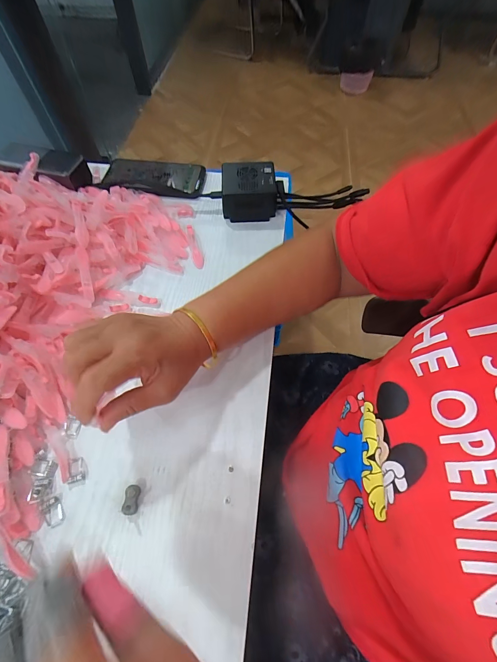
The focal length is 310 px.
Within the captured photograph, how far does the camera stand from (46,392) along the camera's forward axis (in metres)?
0.314

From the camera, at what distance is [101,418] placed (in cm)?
23.8

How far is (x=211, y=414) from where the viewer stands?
1.067ft

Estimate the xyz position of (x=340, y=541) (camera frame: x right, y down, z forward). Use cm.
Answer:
(9.5, 21.8, 32.2)

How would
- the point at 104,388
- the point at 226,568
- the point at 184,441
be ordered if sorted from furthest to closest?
the point at 184,441 > the point at 226,568 > the point at 104,388

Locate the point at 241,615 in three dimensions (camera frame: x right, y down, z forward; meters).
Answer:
(-0.005, 0.225, 0.245)

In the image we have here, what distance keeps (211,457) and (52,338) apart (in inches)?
8.78

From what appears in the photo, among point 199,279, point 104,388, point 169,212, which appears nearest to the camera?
point 104,388

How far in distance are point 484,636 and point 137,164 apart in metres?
0.645

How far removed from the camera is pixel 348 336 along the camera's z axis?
1.115 meters

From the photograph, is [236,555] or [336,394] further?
[336,394]

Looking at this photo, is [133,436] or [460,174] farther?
[133,436]

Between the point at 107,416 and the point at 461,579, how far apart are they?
0.252m

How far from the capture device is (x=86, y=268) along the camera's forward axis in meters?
0.385

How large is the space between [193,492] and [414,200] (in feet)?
1.031

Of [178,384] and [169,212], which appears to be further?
[169,212]

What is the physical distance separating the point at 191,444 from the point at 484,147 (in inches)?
13.51

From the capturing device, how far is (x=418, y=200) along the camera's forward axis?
0.241 meters

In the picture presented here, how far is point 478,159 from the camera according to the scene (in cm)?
22.0

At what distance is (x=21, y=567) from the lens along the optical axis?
25.1 centimetres

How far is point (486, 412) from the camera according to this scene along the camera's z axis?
210 millimetres

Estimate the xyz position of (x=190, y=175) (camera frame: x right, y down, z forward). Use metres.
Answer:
(-0.095, -0.253, 0.504)

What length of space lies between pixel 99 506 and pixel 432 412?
0.296 metres
